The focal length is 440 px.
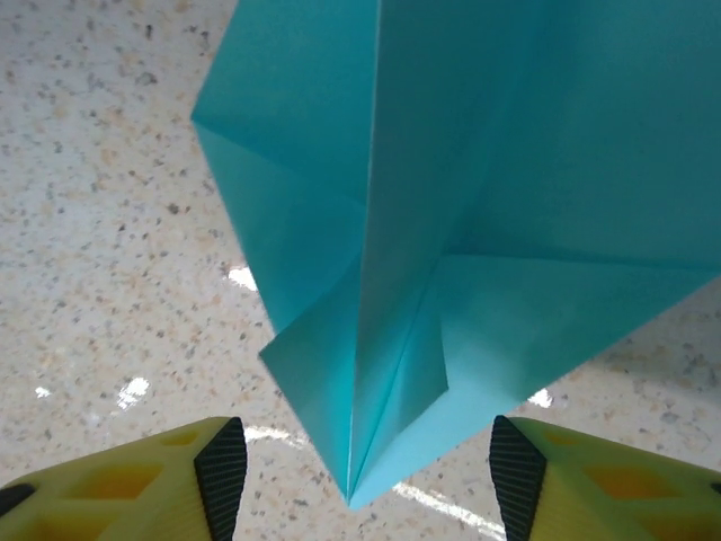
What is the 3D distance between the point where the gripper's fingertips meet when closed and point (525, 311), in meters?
0.045

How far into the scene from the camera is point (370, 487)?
13.4 centimetres

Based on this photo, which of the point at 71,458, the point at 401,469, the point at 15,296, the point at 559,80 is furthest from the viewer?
the point at 71,458

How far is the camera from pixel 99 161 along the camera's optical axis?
0.138 m

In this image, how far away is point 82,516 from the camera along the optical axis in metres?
0.057

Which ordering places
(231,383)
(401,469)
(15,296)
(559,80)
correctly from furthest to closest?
(15,296) → (231,383) → (401,469) → (559,80)

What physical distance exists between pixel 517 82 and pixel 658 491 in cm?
7.3

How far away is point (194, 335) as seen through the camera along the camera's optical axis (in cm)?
14.8

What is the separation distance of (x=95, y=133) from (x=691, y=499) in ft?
0.542

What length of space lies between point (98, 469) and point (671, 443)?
4.97 inches

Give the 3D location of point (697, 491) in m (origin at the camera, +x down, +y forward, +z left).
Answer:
(0.030, 0.060, -0.046)

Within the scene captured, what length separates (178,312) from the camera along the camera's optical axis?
0.147 meters

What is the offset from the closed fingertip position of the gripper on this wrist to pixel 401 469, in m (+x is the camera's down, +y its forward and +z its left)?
(0.022, 0.035, -0.010)

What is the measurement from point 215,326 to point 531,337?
0.318 ft

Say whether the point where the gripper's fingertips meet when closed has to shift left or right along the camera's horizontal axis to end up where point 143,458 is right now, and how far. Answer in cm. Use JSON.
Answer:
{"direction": "left", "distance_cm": 3.7}

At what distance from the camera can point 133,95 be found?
126mm

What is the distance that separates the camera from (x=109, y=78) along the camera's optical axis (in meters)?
0.127

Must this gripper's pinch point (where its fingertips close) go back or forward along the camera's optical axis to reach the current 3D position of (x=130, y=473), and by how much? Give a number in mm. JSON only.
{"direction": "back", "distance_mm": 23}

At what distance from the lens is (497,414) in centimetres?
11.1

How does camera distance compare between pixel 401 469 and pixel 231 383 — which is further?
pixel 231 383

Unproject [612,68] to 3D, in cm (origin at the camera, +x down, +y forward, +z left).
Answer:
(-3.9, 8.2, -4.7)

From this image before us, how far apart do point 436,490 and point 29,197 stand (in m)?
0.169

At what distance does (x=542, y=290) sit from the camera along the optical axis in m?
0.097

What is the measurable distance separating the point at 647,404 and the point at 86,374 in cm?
19.2

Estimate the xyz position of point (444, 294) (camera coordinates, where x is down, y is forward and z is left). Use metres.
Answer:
(0.005, 0.104, -0.019)

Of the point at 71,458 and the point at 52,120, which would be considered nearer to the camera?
the point at 52,120

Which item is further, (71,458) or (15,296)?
(71,458)
